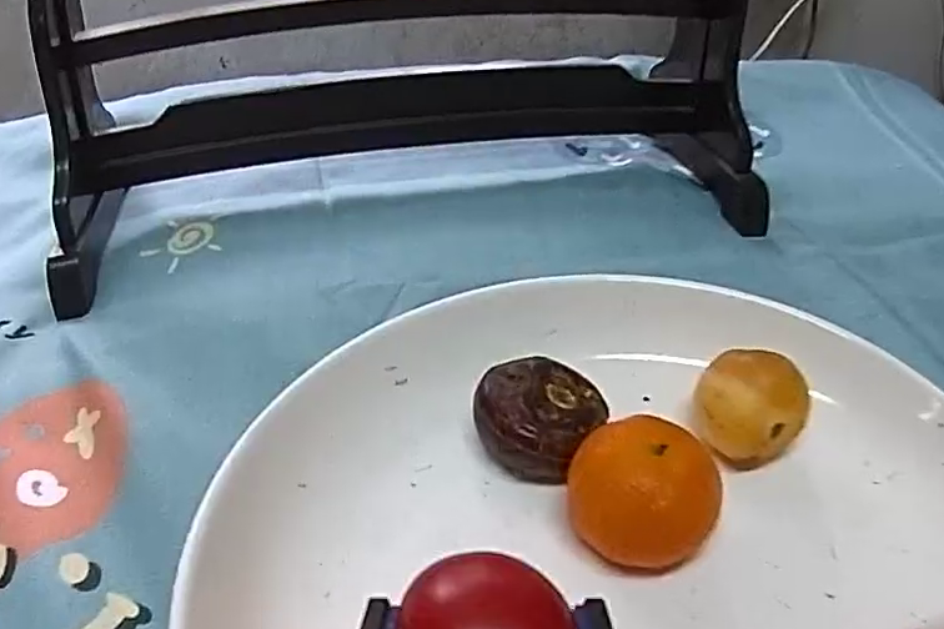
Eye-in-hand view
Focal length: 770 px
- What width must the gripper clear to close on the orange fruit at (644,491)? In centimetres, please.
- 4.4 cm
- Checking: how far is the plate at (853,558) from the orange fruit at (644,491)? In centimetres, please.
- 8.1 cm
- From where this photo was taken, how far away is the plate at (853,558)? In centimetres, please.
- 22.1 cm
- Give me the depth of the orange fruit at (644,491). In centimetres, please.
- 20.1 cm
